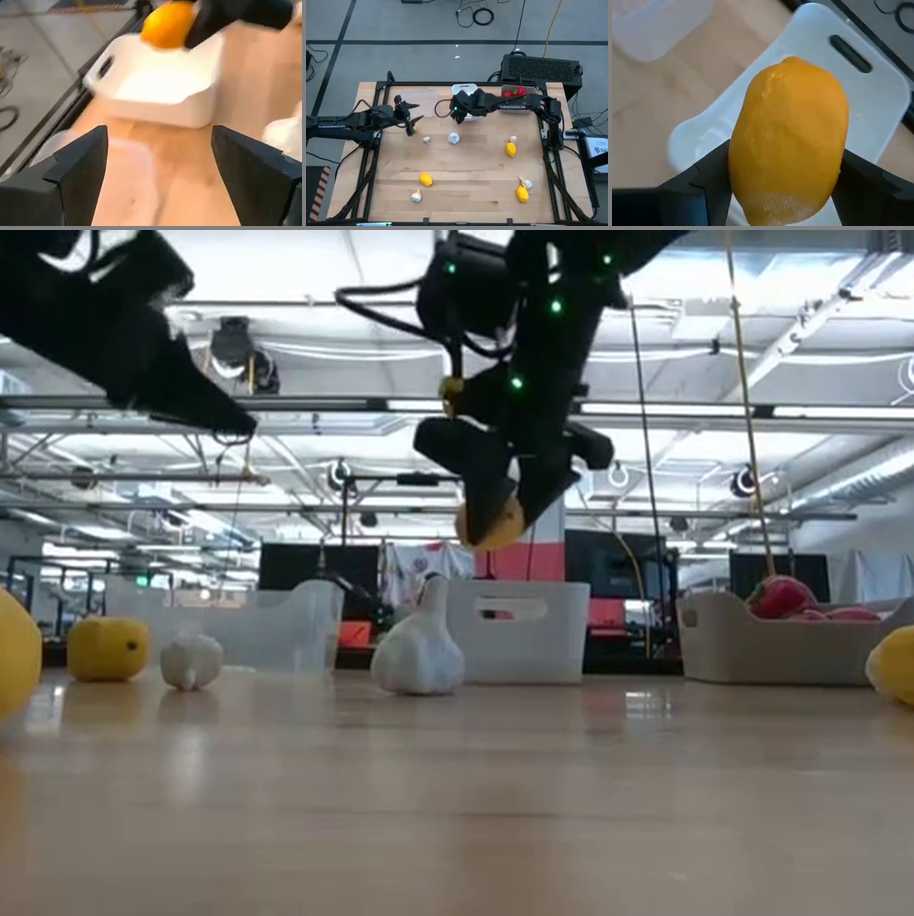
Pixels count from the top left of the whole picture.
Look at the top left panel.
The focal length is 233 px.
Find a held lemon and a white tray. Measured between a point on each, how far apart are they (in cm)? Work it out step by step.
Held lemon: pixel (168, 24), depth ≈ 26.3 cm
White tray: pixel (155, 91), depth ≈ 41.9 cm
Difference across the image ≈ 7.1 cm
Depth difference = 41.9 − 26.3 = 15.6 cm
Straight-line distance = √(difference across the image² + depth difference²) = √(7.1² + 15.6²) = 17.1 cm
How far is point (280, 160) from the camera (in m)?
0.071
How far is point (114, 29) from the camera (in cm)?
257.2
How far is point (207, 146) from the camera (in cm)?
31.4
